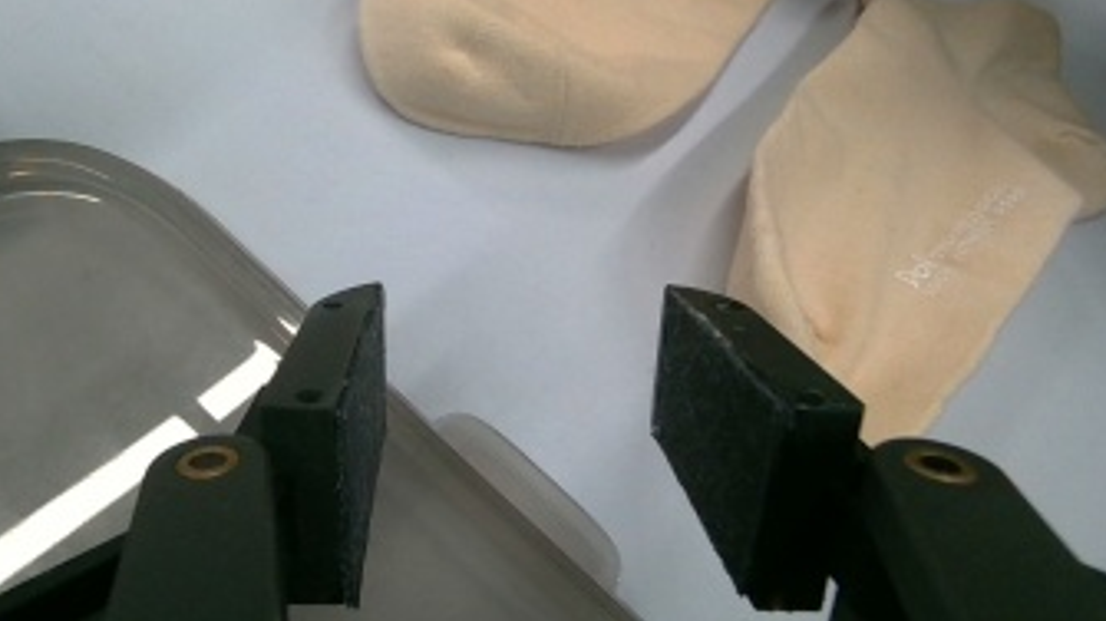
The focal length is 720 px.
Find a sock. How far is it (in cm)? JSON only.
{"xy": [935, 160], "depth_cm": 20.0}
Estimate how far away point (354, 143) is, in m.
0.155
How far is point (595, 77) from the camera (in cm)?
18.1
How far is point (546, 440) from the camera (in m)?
0.138
